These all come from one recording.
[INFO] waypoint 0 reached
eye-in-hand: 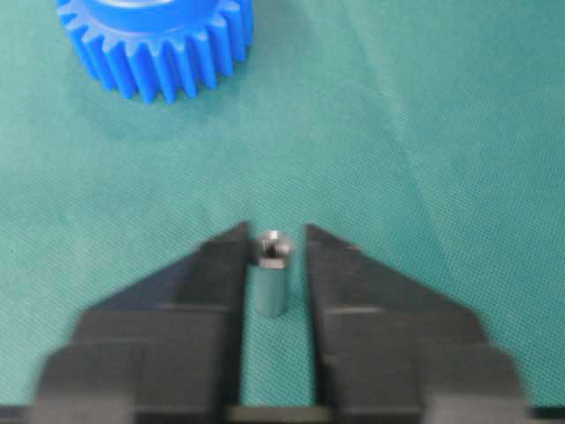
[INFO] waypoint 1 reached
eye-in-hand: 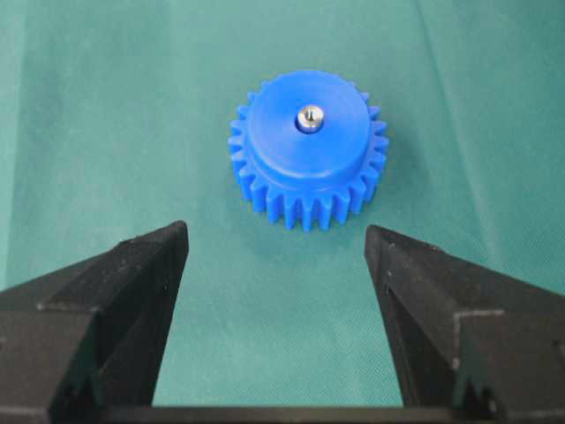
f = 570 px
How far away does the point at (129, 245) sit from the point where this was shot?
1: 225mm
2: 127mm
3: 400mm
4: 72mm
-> 2
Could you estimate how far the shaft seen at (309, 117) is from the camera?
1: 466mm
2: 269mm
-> 2
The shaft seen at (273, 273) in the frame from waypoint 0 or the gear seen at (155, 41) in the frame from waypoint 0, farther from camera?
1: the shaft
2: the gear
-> 2
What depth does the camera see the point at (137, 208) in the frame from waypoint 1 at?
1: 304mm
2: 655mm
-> 1
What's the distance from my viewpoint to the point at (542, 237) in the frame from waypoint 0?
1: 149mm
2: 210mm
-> 2
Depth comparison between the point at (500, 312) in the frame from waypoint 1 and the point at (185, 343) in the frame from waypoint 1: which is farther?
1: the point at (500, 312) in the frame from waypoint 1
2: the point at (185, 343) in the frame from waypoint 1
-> 2
